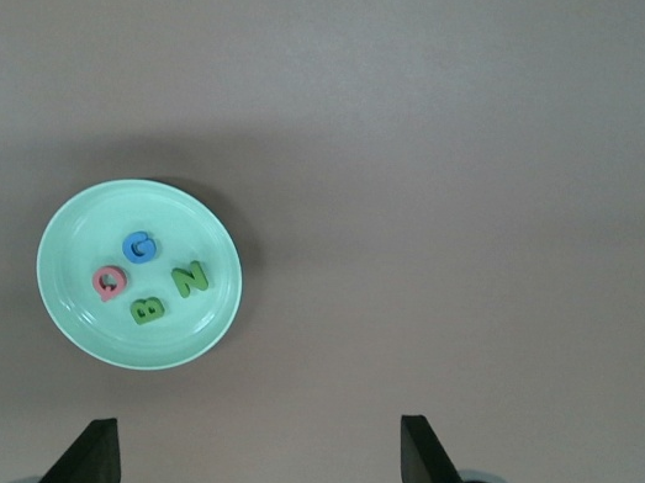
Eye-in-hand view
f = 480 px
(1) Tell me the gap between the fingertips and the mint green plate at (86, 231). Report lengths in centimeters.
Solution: 37 centimeters
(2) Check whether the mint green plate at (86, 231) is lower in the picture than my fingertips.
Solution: no
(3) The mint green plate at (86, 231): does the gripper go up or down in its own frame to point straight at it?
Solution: up
